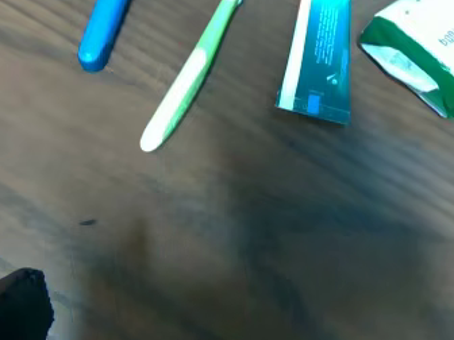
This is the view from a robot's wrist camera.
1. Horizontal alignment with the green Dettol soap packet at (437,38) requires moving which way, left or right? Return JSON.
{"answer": "right"}
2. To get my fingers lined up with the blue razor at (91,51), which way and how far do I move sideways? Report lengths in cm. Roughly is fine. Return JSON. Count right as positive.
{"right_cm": -6}
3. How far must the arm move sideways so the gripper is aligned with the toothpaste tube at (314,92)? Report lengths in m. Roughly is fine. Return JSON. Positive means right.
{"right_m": 0.03}
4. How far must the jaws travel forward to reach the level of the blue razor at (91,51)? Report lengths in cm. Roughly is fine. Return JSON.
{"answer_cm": 11}
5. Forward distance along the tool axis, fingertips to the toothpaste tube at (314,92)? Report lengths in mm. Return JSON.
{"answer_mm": 109}
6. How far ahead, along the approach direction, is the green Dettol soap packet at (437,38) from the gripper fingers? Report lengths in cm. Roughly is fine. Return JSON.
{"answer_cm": 11}
